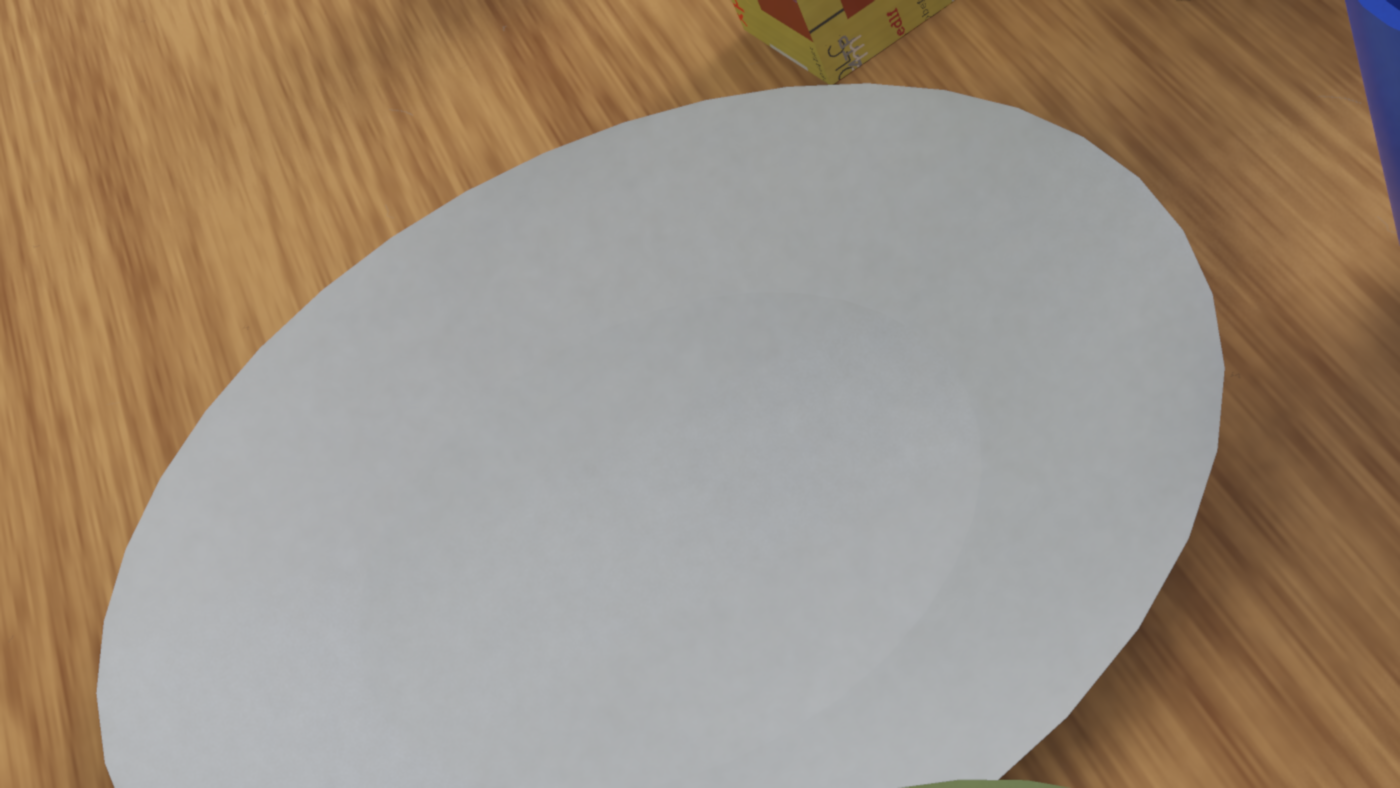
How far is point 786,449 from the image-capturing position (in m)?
0.437

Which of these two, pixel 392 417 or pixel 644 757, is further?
pixel 392 417

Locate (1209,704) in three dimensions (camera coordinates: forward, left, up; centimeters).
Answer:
(36.8, -7.8, -4.8)

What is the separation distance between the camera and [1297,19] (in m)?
0.479

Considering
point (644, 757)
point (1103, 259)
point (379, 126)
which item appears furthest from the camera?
point (379, 126)

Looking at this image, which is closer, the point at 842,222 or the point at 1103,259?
the point at 1103,259

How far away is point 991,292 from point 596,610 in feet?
0.304

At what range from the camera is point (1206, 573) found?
0.386 metres

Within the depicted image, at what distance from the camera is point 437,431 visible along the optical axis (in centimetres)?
47.5

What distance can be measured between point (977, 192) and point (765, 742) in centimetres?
12.2

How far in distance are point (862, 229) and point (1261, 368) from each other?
0.087 meters

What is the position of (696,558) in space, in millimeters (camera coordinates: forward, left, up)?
(425, 1, -29)

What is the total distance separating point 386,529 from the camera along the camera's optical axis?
0.461m

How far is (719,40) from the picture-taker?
549 mm

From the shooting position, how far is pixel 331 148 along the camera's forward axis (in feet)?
1.890

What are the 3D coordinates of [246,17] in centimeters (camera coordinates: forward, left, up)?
(63.9, 12.1, 10.0)

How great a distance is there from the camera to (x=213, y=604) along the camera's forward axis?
0.448m

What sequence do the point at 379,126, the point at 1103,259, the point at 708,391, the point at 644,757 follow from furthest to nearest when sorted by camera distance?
1. the point at 379,126
2. the point at 708,391
3. the point at 1103,259
4. the point at 644,757

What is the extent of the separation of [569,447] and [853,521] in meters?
0.067

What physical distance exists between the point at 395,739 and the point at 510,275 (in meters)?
0.113

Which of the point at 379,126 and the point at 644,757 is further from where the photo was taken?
the point at 379,126

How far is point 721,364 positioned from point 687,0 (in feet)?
0.451

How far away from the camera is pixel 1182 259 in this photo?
16.24 inches
